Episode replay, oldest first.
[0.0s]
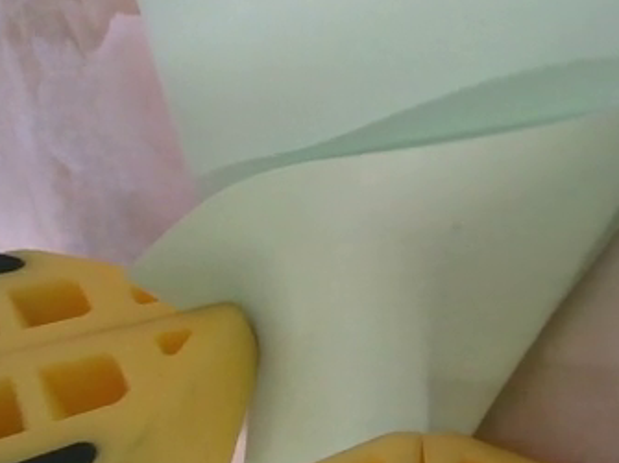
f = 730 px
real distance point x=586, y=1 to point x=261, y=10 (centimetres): 5
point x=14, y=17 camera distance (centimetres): 18
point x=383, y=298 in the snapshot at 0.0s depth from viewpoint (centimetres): 9
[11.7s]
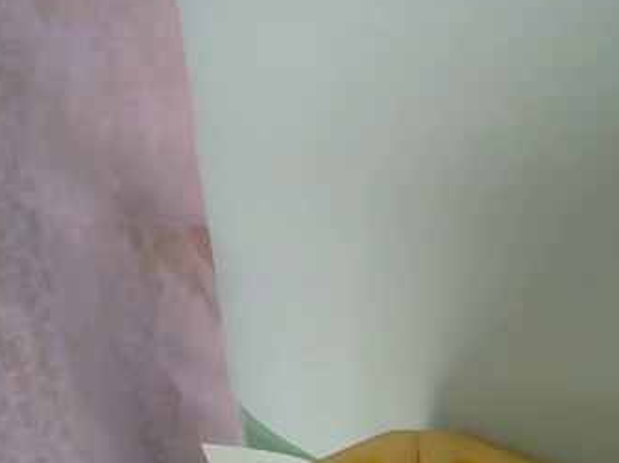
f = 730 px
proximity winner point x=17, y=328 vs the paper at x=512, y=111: paper at x=512, y=111
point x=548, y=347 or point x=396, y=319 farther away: point x=396, y=319
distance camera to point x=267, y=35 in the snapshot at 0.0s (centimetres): 10
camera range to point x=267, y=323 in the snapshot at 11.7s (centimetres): 13
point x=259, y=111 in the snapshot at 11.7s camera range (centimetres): 12
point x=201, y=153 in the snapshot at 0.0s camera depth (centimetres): 12
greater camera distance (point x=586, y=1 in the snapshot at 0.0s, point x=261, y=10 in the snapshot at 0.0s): point x=261, y=10 in the snapshot at 0.0s
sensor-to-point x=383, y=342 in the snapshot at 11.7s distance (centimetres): 10
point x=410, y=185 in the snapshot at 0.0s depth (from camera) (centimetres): 8
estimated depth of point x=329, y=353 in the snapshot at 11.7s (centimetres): 11
